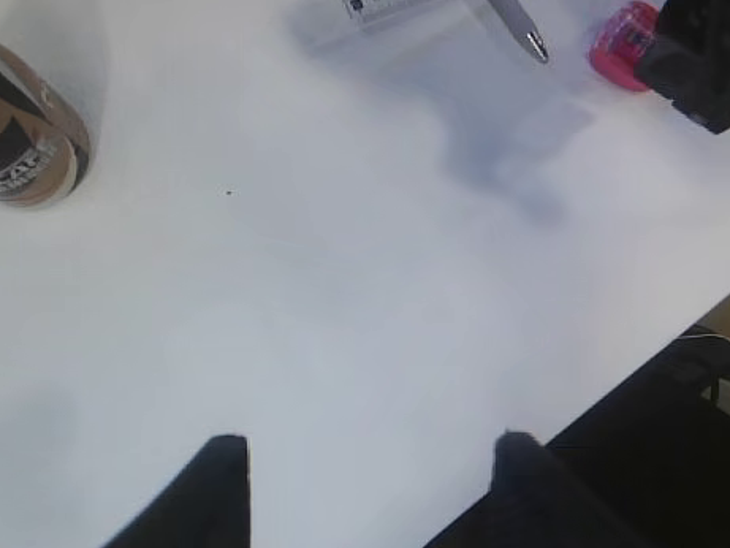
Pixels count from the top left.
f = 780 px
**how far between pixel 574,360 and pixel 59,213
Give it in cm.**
approximately 26.1 centimetres

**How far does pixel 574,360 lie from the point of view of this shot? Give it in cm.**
approximately 38.3 centimetres

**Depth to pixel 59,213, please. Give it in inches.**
approximately 14.9 inches

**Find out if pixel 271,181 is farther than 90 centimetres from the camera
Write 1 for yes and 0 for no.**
0

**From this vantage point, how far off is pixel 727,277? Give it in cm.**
approximately 39.1 centimetres

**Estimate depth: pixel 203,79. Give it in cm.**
approximately 39.1 centimetres

